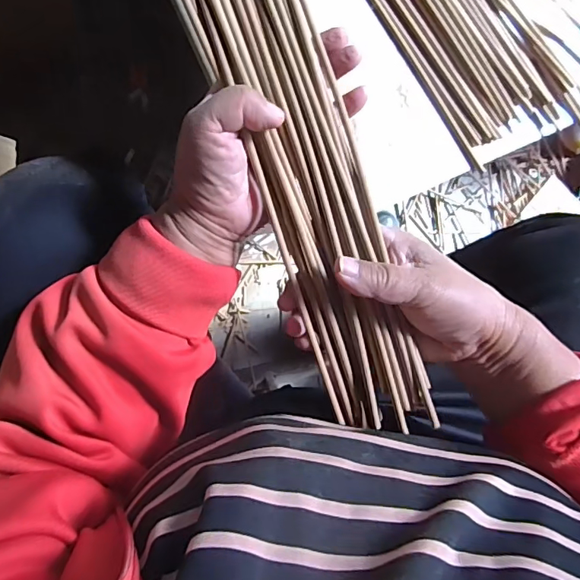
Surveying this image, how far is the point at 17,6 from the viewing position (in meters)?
0.544

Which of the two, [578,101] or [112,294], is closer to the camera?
[112,294]

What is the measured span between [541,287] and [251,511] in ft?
1.176

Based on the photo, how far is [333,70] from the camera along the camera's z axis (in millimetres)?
279

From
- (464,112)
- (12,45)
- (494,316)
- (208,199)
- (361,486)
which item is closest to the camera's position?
(361,486)

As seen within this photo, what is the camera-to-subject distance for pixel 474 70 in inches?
15.33

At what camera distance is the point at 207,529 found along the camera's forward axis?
191 mm

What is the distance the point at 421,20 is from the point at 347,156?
185 millimetres

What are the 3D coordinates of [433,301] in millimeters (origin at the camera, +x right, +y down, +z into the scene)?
(77, 4, 271)

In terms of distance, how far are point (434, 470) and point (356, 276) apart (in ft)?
0.331

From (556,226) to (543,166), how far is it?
0.497 metres

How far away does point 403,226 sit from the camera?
84.5 cm

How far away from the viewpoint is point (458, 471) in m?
0.246

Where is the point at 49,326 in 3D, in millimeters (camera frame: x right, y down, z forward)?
(-140, 20, 261)

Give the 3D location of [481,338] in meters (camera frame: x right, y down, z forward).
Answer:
(0.109, 0.026, 0.293)

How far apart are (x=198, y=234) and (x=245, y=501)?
0.464ft

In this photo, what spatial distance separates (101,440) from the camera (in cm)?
26.5

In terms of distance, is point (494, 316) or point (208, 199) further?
point (494, 316)

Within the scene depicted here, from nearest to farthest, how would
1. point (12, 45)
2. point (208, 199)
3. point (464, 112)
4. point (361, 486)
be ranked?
point (361, 486), point (208, 199), point (464, 112), point (12, 45)

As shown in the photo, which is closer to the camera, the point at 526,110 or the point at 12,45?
the point at 526,110

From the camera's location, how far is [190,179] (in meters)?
0.254

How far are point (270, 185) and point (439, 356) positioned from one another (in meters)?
0.147

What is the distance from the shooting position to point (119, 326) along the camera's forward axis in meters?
0.260
